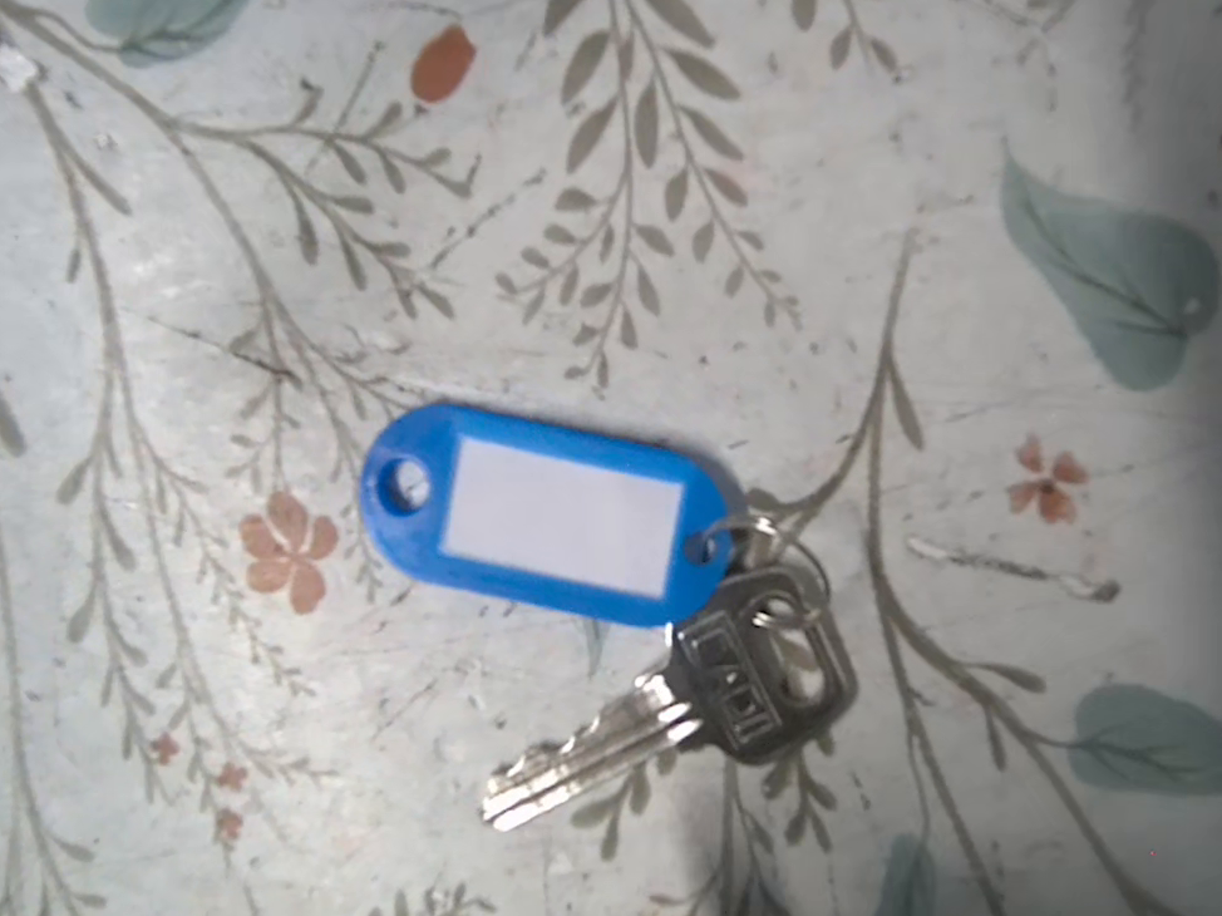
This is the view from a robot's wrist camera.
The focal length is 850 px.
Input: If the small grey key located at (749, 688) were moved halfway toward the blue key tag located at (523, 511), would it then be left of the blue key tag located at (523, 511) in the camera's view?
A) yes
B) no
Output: B
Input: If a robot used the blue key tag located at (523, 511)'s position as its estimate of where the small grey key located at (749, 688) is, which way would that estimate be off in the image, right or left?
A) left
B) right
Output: A
